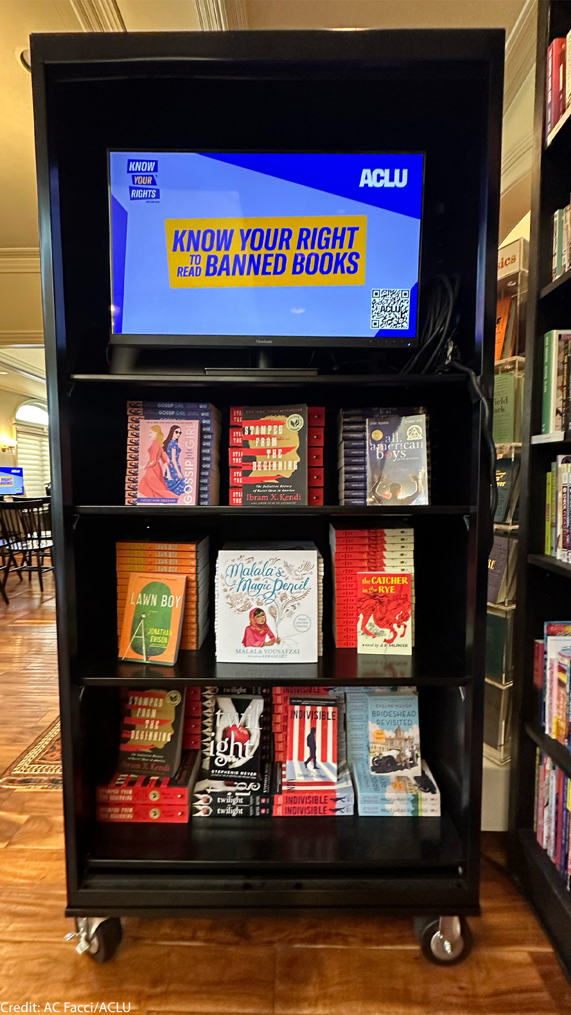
Tell me if the black bookshelf located at column 92, row 450 is wider than 0.6 m. Yes or no?
=> yes
Tell me if the orange book cover located at column 152, row 618 is wider than 0.2 m. Yes or no?
=> no
Compute the real length of the orange book cover located at column 152, row 618. Roughly is fine.
=> 0.2 m
In the actual world, the orange book cover located at column 152, row 618 is how far from the viewsonic monitor located at column 264, row 249? Roughly is fine.
=> 0.8 m
I want to know how far the orange book cover located at column 152, row 618 is from the camera. Roughly is fine.
=> 1.3 m
